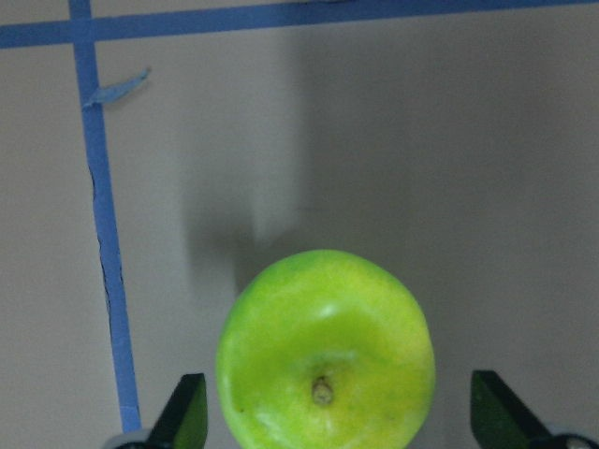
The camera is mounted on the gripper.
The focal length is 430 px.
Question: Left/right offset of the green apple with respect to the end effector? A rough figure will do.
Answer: 5 mm to the left

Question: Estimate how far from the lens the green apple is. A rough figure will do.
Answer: approximately 136 mm

